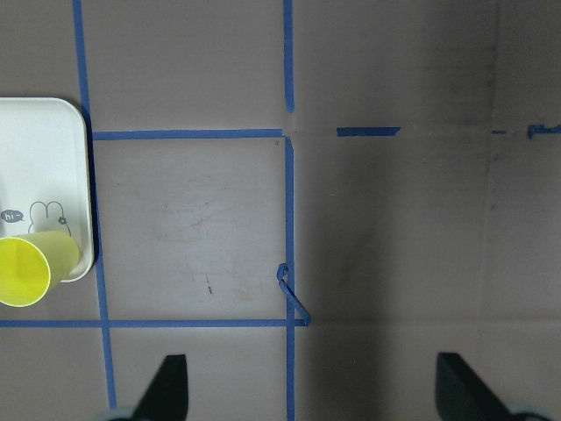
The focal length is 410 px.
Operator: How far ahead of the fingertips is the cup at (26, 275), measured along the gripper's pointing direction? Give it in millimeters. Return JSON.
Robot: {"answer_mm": 310}
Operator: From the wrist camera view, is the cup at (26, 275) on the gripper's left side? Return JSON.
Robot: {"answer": true}
